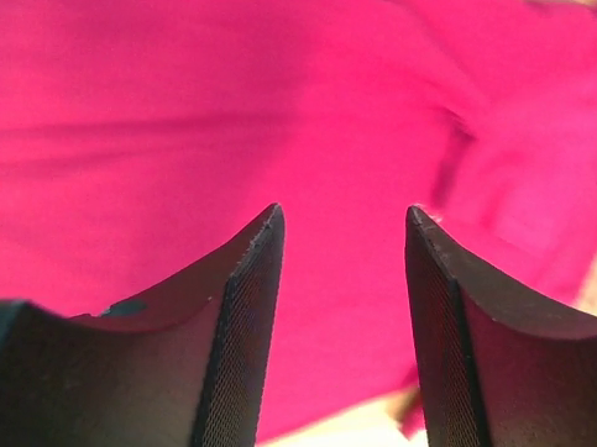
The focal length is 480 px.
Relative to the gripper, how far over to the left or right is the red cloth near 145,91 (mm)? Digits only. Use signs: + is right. -94
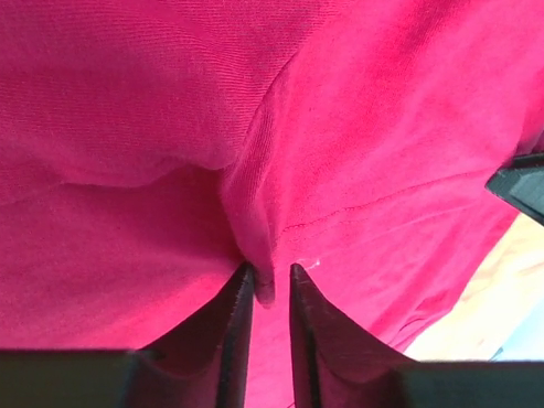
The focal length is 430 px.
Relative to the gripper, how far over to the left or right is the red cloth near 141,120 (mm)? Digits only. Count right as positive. -27
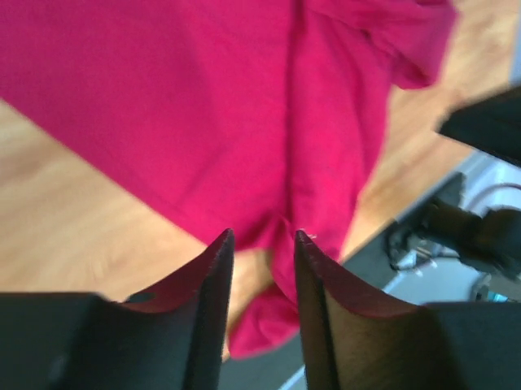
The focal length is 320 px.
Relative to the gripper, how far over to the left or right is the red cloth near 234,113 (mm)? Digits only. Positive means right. -25
